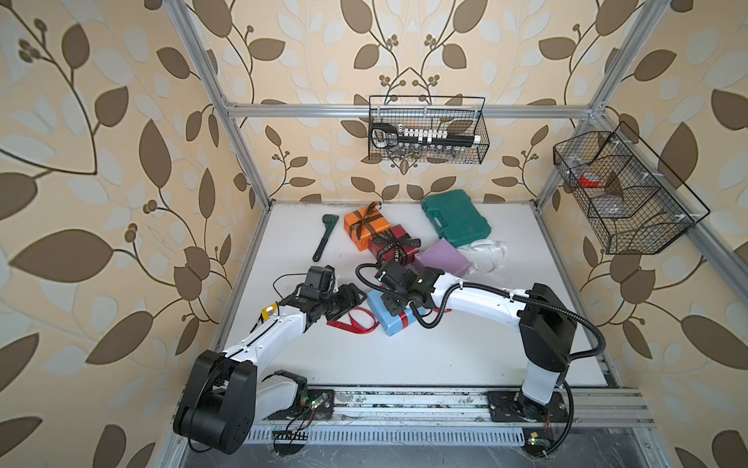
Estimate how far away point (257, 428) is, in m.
0.72
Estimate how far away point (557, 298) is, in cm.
49.3
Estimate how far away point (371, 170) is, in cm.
112.9
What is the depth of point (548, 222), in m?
1.22
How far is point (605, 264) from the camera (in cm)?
90.1
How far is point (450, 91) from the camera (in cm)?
89.3
